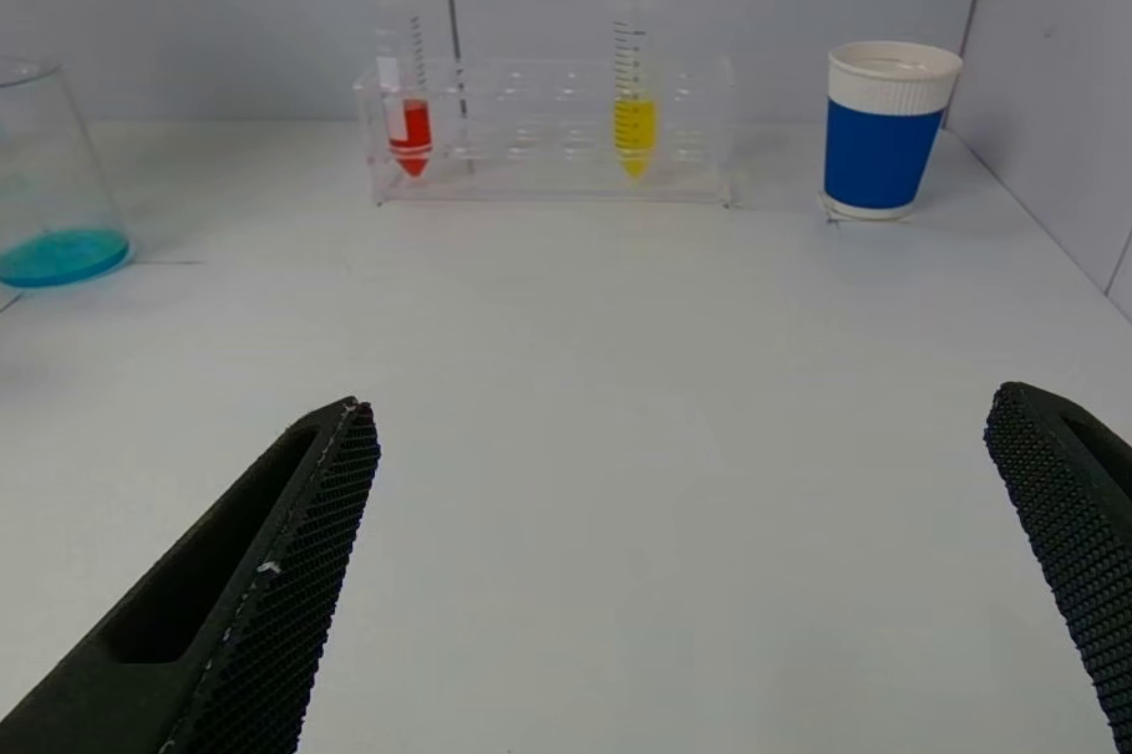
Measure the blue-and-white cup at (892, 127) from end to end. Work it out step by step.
Actual size ≈ 10.9 cm
Edges: (888, 218), (896, 43)
Apparent size = √((896 − 888)² + (218 − 43)²) = 175 px
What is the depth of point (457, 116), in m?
0.654
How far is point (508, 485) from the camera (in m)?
0.320
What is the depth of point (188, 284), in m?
0.451
